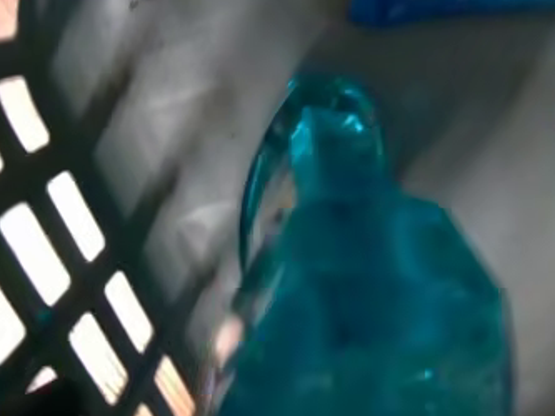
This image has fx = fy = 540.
Q: Work out how far the point at column 369, row 2 is from the camera's viewpoint. In cm, please. Round it.
A: 15 cm
Q: Can you tell how far the point at column 237, row 75 is from the camera, in cm? Round it.
A: 17 cm
Q: Depth-wise, which is further back, the point at column 45, row 242 or the point at column 519, row 295?
A: the point at column 519, row 295
